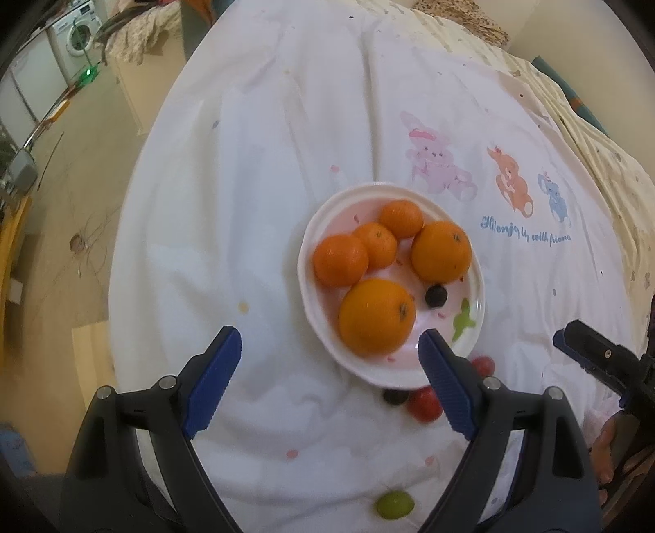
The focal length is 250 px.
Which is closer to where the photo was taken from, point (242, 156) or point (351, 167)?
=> point (242, 156)
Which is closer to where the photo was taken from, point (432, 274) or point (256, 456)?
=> point (256, 456)
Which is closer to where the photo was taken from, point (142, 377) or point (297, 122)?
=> point (142, 377)
